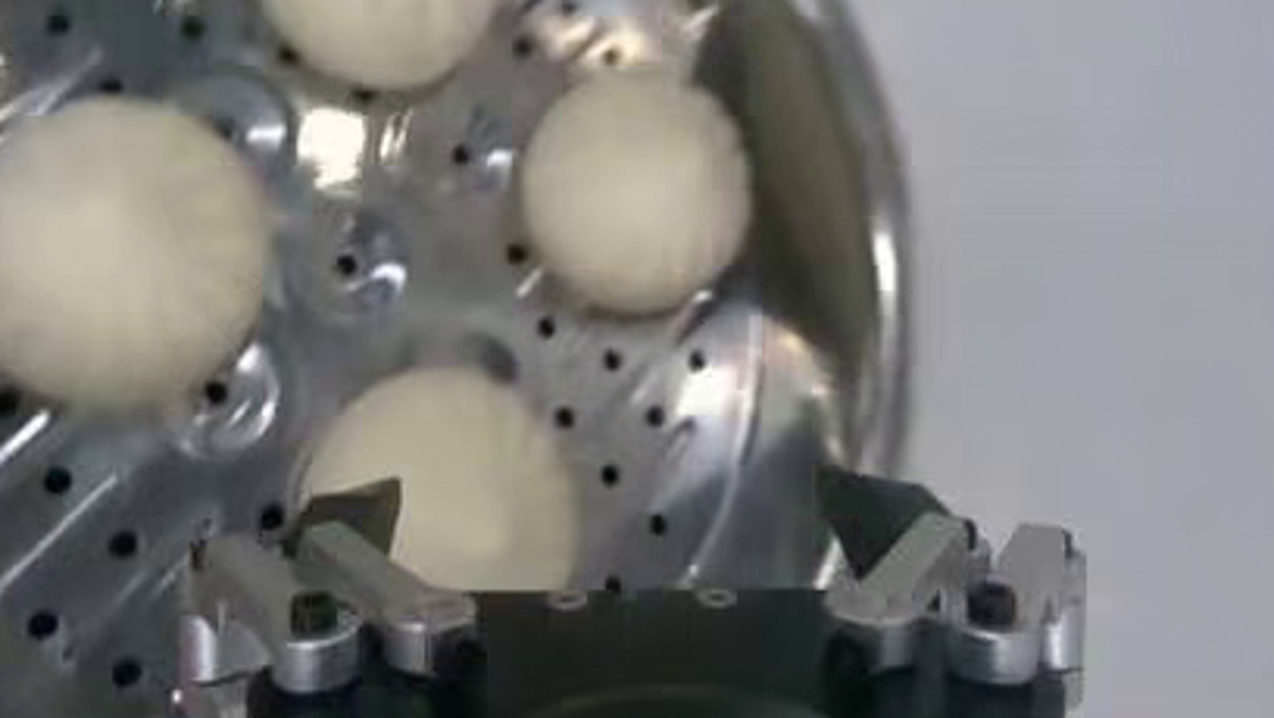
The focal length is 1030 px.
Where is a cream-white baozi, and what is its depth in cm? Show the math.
Pixel: (107, 241)
Opposite edges: (71, 400), (146, 100)
Apparent size = sqrt((146 - 71)^2 + (400 - 100)^2) = 309 px
Real size ≈ 7.3 cm
Distance from the camera = focal length * real size / apparent size = 1030 * 7.3 / 309 = 24.3 cm
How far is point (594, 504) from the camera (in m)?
0.316
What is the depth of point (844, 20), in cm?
30.2
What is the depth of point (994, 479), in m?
0.441
